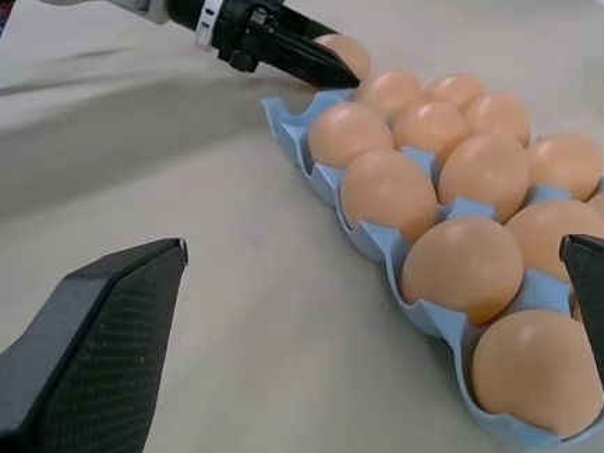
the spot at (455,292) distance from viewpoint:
19.7 cm
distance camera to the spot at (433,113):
28.1 cm
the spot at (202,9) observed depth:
36.1 cm
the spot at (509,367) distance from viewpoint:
16.7 cm
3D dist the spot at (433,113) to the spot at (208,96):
17.2 cm
